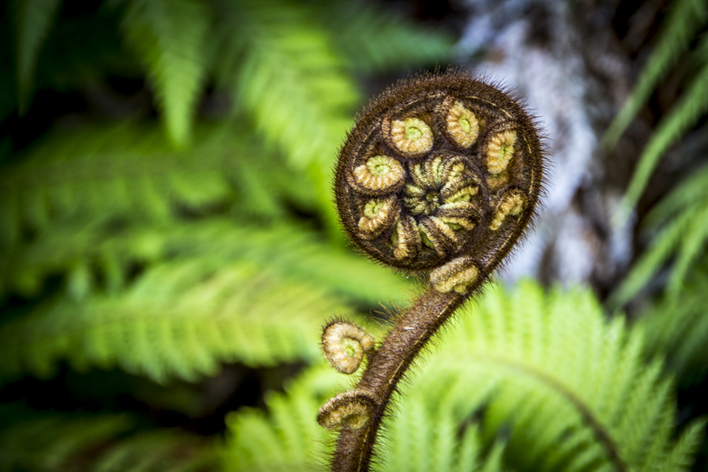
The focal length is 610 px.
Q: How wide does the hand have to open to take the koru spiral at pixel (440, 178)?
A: 2.4 in
